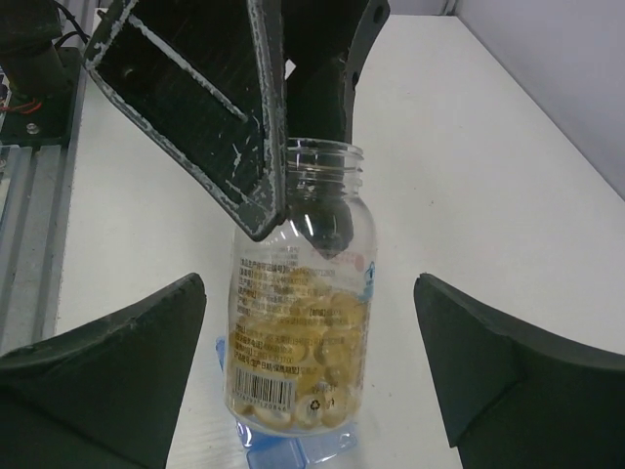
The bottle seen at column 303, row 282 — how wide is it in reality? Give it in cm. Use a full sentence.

The span of the bottle seen at column 303, row 282 from edge to edge is 5 cm.

